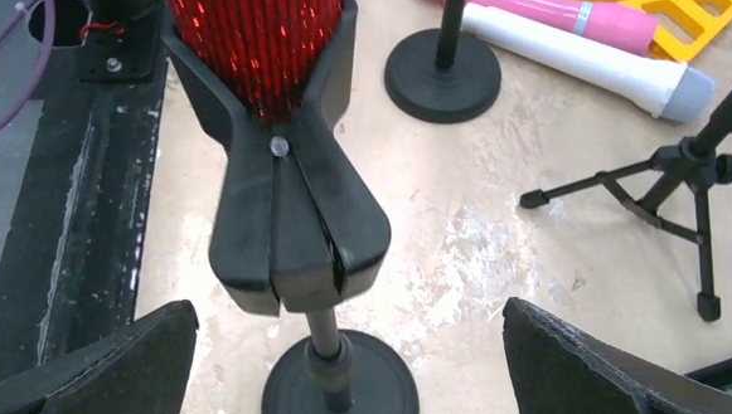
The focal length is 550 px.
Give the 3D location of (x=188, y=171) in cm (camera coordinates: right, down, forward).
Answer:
(-15.7, -3.1, 48.1)

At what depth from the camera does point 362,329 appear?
0.408 m

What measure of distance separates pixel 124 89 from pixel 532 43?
0.389 metres

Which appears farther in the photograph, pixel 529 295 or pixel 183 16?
pixel 529 295

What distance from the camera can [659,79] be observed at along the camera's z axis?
483 mm

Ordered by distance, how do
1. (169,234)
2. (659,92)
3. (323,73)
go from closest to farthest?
(323,73), (169,234), (659,92)

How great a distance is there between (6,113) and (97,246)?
179 millimetres

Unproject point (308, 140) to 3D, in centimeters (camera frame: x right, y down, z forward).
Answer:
(-1.3, -1.4, 12.1)

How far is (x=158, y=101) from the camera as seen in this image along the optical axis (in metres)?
0.518

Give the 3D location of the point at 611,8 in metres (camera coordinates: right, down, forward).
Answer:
(0.229, -0.185, 0.527)

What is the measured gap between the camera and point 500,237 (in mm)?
448

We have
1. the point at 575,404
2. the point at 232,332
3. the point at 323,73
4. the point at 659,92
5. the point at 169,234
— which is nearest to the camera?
the point at 575,404

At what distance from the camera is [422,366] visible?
0.393m

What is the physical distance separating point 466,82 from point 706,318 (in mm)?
277

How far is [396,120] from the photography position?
1.676 feet

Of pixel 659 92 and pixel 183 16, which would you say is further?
pixel 659 92

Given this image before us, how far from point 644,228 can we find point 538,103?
5.86 inches

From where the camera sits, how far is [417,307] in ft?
1.366

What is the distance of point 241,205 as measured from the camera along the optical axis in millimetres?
115

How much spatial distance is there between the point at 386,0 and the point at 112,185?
33.5cm

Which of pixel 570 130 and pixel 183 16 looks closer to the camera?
pixel 183 16

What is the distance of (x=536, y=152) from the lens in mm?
492

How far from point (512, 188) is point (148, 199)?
31.1 centimetres
